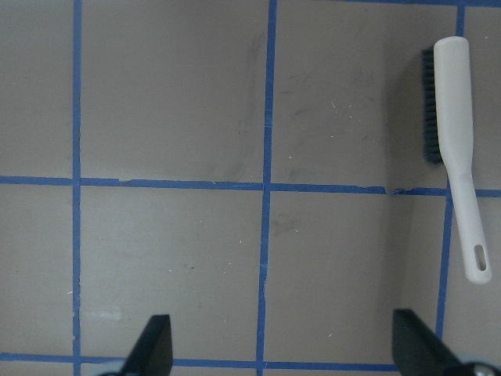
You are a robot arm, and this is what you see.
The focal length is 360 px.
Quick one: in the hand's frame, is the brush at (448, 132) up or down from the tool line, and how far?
Up: 0.095 metres.
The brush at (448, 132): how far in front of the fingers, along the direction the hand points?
0.263 metres.
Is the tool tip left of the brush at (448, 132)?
Yes.
